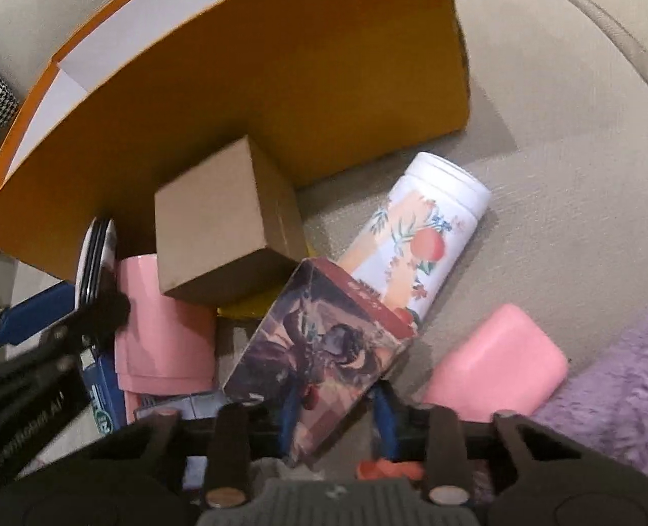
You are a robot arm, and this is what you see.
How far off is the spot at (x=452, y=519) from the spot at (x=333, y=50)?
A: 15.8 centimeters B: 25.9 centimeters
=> A: 15.8 centimeters
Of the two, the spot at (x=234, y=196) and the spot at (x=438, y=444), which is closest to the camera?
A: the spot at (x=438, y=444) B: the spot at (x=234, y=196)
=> A: the spot at (x=438, y=444)
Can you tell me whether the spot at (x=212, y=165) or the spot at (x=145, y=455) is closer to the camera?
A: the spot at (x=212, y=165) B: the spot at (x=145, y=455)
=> B: the spot at (x=145, y=455)
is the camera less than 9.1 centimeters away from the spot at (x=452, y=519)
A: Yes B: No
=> A: Yes
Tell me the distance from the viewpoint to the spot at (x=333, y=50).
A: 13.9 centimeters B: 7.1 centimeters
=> A: 13.9 centimeters
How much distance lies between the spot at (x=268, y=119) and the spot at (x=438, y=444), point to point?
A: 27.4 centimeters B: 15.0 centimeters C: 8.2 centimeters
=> B: 15.0 centimeters
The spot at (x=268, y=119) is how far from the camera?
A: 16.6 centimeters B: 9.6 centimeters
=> A: 16.6 centimeters
